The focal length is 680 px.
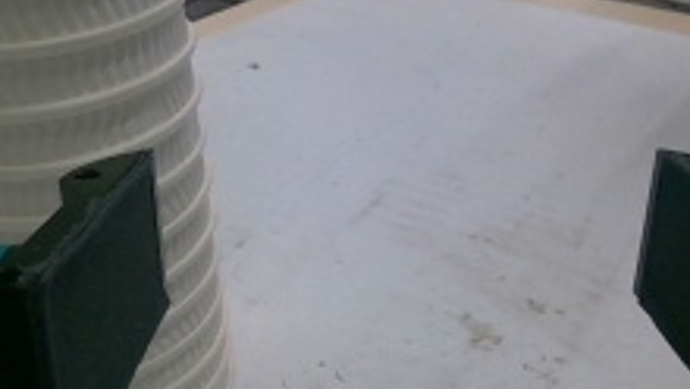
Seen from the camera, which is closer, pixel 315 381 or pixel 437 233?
pixel 315 381

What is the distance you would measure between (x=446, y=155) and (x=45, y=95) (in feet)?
0.91

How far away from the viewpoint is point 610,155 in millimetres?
397

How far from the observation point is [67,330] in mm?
75

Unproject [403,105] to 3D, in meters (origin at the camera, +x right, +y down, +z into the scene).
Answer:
(0.038, -0.059, 0.451)

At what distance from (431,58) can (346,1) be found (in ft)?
0.50

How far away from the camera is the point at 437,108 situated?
0.45 meters

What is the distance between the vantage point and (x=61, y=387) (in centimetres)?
7.3

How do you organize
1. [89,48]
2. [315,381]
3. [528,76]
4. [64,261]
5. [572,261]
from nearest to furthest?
[64,261] → [89,48] → [315,381] → [572,261] → [528,76]

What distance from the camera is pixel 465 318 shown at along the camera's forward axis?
0.28 meters

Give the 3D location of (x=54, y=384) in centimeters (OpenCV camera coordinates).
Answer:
(-3.1, 2.0, 7.2)

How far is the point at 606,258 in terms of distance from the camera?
31.7 centimetres

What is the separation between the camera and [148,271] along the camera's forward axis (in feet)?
0.32

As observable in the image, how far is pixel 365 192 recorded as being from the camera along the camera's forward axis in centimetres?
36.4

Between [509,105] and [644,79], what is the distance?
11.2 centimetres

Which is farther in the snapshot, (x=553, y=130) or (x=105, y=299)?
(x=553, y=130)

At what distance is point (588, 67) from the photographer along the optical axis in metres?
0.51

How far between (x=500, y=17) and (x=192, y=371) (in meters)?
0.47

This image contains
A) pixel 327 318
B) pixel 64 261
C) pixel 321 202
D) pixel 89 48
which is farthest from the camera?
pixel 321 202

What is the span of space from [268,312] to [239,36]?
329 mm

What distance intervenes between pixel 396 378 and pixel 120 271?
18.6 centimetres

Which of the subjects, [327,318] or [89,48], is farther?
[327,318]

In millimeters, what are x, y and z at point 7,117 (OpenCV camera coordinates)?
(-75, -17, 151)
